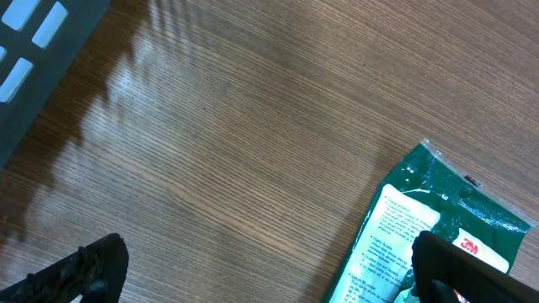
fingertips to the green packet at (429, 198) along approach axis ... 11.5 cm.
the green packet at (429, 198) horizontal side vs hand ... Right.
